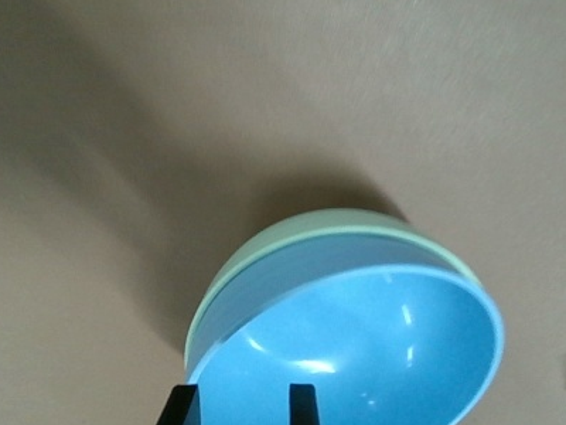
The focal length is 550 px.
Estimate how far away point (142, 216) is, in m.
0.263
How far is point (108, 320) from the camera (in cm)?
28.9
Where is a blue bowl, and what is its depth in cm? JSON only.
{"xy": [348, 305], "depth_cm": 26.9}
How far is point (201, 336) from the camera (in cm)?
20.6
